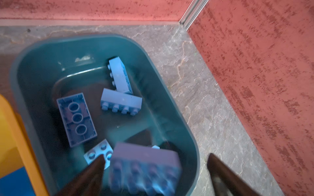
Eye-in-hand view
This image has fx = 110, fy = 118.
how far should the hand go to the side and up or down to be in front of the teal tub at (42, 67)
Options: right by 14.1 cm and down by 5.6 cm | right by 14.1 cm and up by 5.6 cm | left by 14.1 cm and down by 5.6 cm | left by 14.1 cm and up by 5.6 cm
left by 14.1 cm and up by 5.6 cm

Estimate how much forward motion is left before the fingertips draw even with the teal tub at (42, 67).
Options: 3.7 cm | 8.1 cm | 1.7 cm | 0.8 cm
8.1 cm

